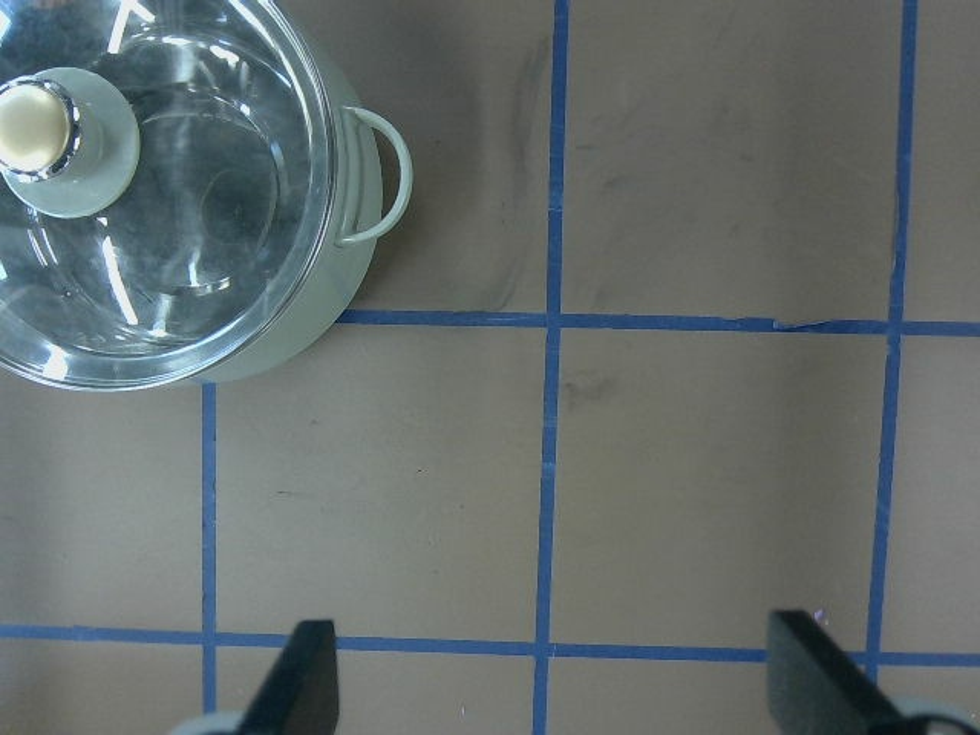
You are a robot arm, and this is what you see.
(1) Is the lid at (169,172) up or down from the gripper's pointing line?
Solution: up
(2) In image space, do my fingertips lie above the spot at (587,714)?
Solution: yep
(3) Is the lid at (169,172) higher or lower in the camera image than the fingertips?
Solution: higher
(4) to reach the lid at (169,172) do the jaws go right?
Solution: nope
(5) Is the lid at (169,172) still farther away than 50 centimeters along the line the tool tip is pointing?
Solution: nope
